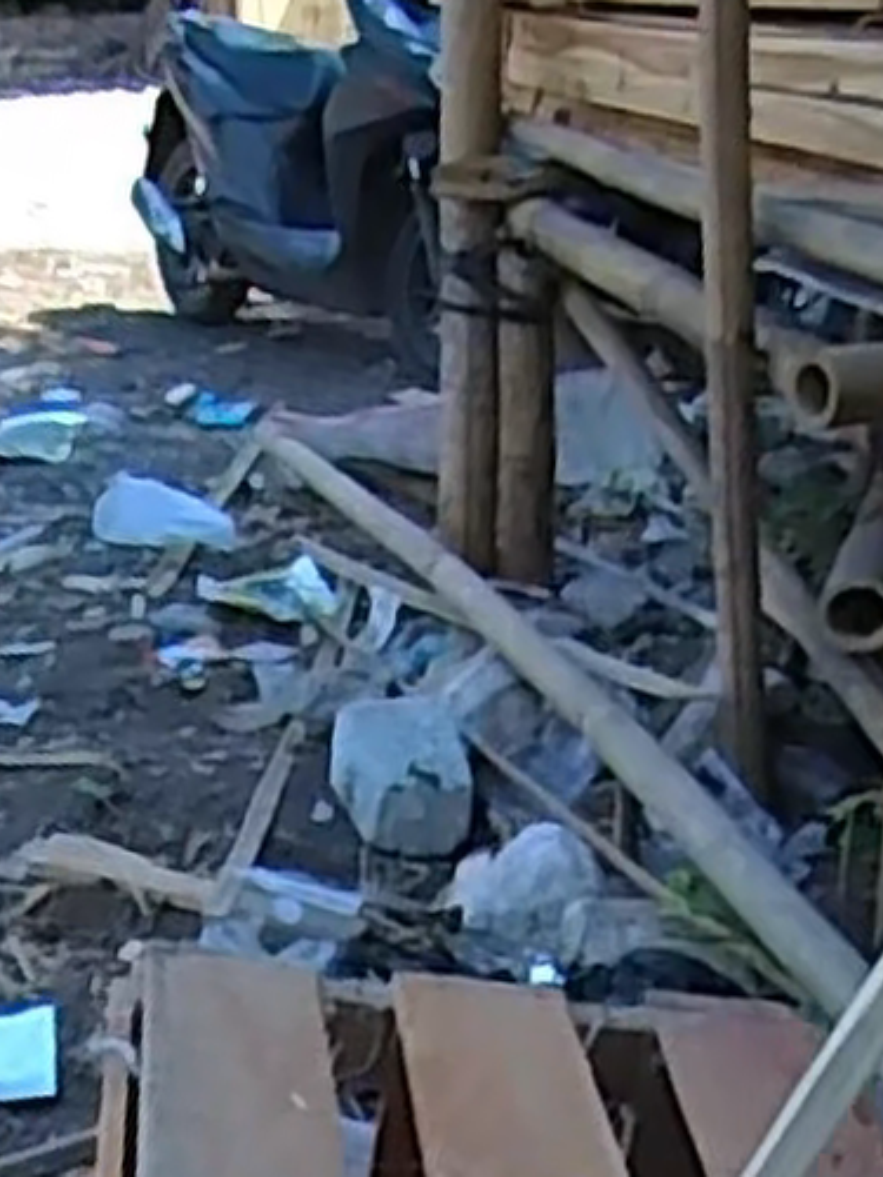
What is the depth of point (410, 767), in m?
1.825
